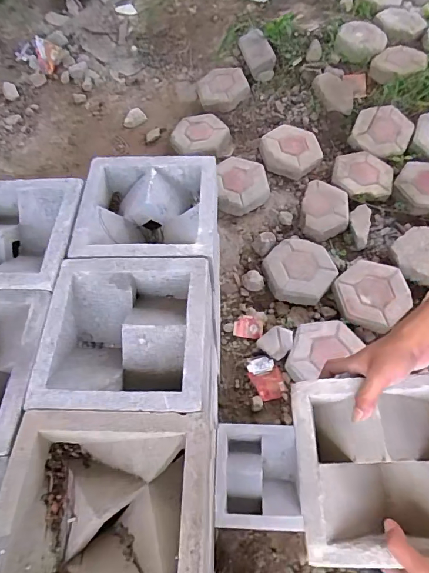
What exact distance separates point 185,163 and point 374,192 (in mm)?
902

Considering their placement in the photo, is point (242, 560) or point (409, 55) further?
point (409, 55)

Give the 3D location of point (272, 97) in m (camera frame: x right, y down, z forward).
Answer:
(0.230, -0.748, 1.545)

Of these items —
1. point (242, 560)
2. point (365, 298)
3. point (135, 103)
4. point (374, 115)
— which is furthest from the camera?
point (135, 103)

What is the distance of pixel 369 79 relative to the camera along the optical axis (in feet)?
4.938

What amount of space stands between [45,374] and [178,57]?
1600mm

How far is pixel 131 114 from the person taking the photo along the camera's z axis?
4.913 ft

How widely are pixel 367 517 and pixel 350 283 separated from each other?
0.755m

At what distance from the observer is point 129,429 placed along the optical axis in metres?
0.410

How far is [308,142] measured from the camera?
1.328 m

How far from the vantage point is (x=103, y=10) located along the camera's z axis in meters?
1.681

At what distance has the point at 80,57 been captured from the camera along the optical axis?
5.397 feet

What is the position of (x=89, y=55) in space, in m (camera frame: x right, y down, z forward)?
(-0.535, -0.983, 1.659)

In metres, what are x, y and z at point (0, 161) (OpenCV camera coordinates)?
(-0.799, -0.466, 1.452)

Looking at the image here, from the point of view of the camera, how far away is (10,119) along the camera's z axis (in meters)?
1.538

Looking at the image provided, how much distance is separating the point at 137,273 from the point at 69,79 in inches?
57.78

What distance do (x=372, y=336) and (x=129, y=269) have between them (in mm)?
819

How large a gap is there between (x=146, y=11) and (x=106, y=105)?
508 millimetres

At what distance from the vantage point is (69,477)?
0.417 meters

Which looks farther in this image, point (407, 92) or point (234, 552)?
point (407, 92)

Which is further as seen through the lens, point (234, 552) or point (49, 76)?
point (49, 76)

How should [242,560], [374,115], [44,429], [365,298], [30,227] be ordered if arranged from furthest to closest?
[374,115]
[365,298]
[242,560]
[30,227]
[44,429]

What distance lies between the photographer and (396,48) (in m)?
1.553
